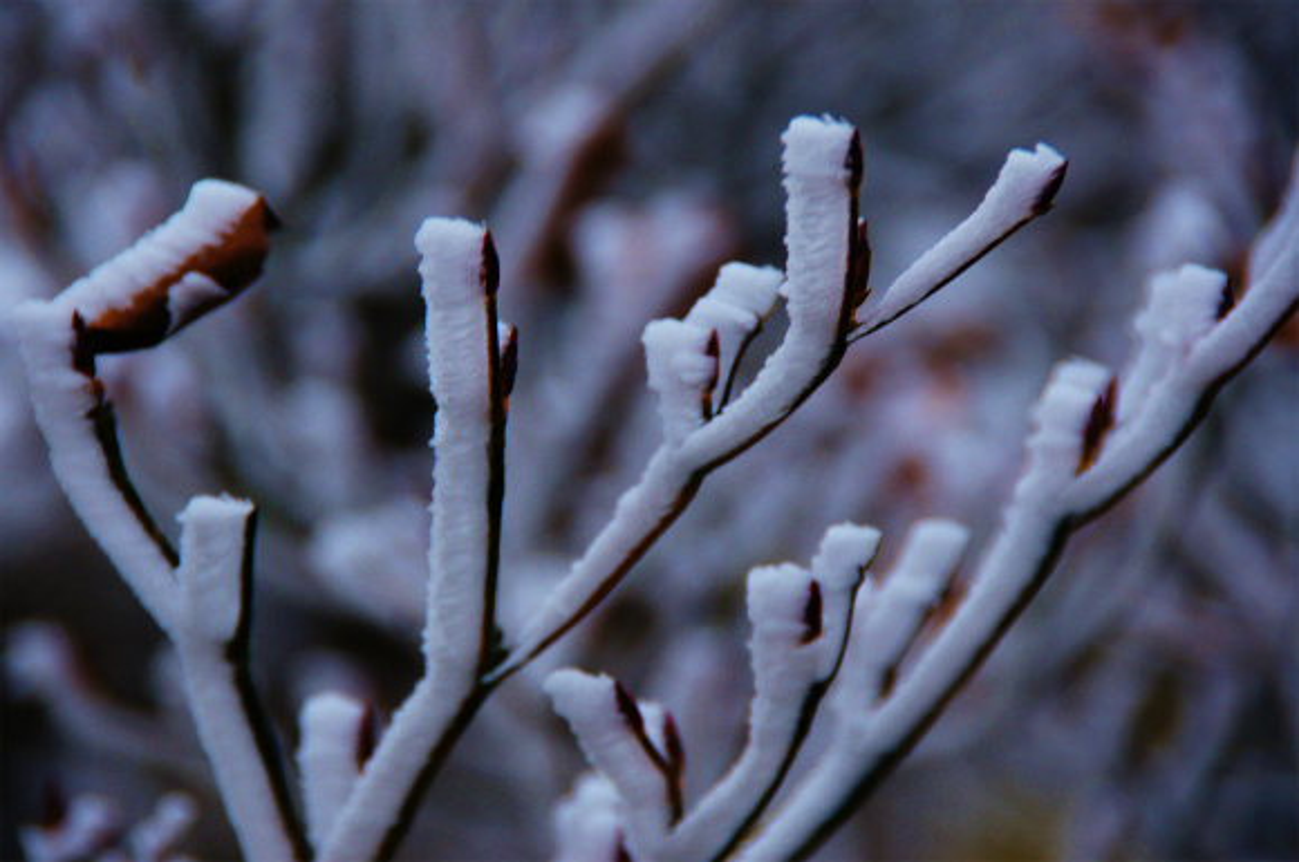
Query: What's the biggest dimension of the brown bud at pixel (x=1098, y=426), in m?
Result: 0.014 metres
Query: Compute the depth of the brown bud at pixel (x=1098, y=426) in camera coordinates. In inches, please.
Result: 7.3 inches
